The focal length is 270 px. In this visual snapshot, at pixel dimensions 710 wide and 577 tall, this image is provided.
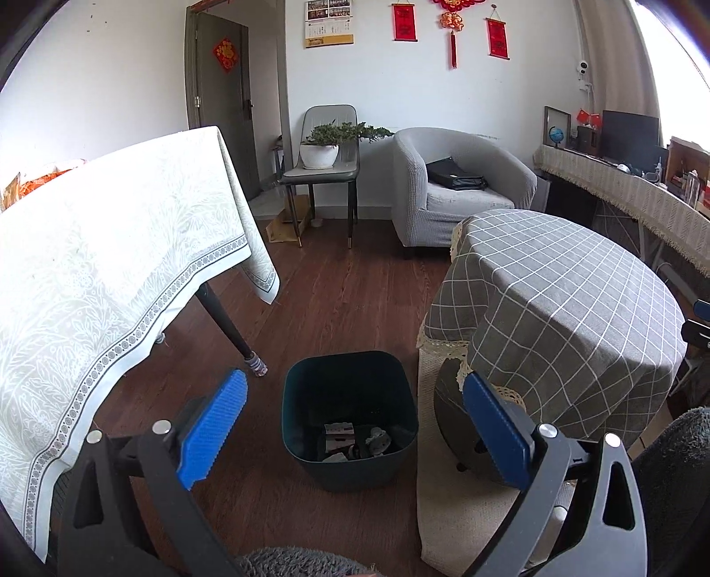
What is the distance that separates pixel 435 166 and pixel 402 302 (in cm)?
87.2

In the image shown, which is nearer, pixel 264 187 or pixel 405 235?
pixel 405 235

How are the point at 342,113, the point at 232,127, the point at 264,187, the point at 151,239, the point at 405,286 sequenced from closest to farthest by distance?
the point at 151,239, the point at 405,286, the point at 342,113, the point at 232,127, the point at 264,187

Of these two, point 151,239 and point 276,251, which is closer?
point 151,239

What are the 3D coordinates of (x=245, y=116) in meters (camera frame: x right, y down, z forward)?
(-1.075, -1.776, 2.157)

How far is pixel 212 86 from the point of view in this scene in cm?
159.9

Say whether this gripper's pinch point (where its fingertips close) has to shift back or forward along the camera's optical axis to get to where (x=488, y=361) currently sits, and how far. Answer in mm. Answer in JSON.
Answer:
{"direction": "forward", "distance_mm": 168}

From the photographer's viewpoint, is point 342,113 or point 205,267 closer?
point 205,267

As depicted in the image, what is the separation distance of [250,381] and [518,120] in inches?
82.24

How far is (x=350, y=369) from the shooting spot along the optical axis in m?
0.548

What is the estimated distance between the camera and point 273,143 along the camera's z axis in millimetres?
2592

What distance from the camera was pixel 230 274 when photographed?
4.418 ft

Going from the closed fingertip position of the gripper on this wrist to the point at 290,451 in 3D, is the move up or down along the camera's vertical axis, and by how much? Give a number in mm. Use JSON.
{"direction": "down", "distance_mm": 205}

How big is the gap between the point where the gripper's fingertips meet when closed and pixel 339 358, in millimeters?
405

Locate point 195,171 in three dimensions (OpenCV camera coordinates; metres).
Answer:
(-0.274, -0.214, 0.384)

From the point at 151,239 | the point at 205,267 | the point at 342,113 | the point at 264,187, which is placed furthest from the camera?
the point at 264,187

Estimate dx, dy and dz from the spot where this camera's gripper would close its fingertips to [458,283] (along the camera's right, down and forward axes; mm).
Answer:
(159, -51, 258)

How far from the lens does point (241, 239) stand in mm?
510

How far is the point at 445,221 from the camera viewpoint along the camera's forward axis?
3.881 ft

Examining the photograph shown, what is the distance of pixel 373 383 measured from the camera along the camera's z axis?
22.74 inches

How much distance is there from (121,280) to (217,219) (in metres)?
0.232

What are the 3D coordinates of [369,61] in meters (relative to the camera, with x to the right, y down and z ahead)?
(0.103, -1.456, 1.250)

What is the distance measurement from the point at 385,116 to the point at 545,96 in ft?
3.845

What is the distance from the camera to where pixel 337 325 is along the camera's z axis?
100.8 centimetres

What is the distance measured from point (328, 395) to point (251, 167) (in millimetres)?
2644

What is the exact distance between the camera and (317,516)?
1.533 feet

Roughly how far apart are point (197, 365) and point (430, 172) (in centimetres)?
145.8
